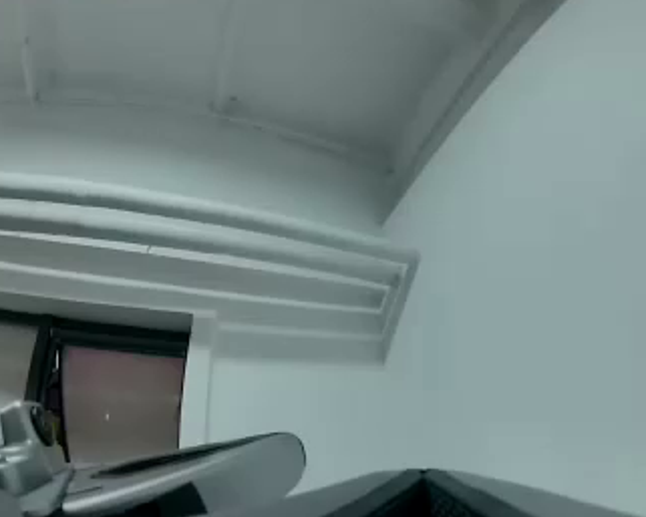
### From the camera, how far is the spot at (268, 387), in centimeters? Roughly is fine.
Looks like 124 centimeters.

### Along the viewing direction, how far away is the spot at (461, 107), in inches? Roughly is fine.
About 59 inches from the camera.

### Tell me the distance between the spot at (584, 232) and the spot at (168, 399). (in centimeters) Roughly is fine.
167 centimeters

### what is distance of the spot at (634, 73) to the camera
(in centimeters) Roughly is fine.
The camera is 49 centimeters from the spot at (634, 73).

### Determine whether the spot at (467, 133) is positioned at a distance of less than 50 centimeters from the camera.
nope

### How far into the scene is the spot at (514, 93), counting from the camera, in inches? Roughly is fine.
Close to 37 inches.

